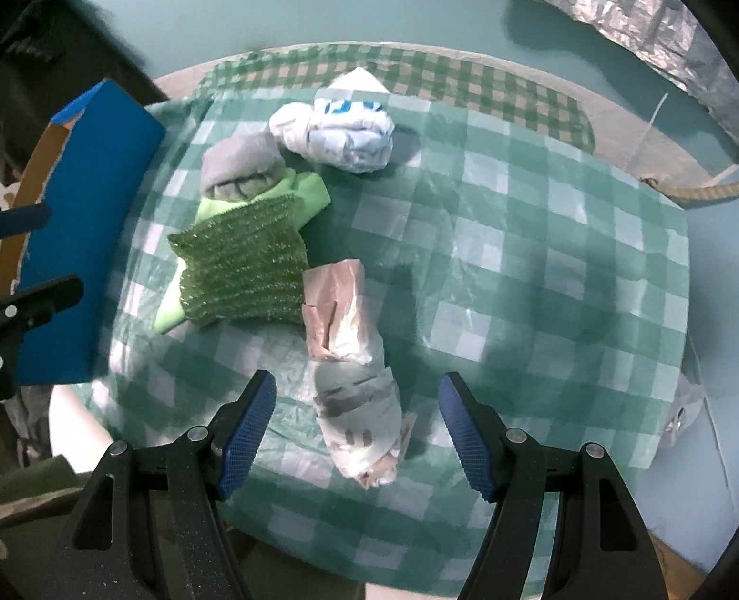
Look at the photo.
Operator: Give the pixel coordinates of a pink-and-white sock roll.
Robot: x=352, y=361
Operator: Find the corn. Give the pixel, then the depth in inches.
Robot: No corn in view
Operator: i need the depth for the point at x=419, y=252
Give it in inches.
Robot: Roughly 7.5 inches
